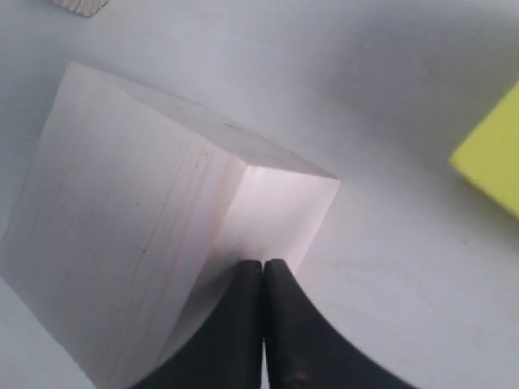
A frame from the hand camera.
The side of the gripper that the yellow cube at <487, 158> is on is the right.
Getting the fingertips onto the large pale wooden cube at <148, 190> requires moving 3.2 cm to the left, 3.1 cm up and 0.4 cm forward.
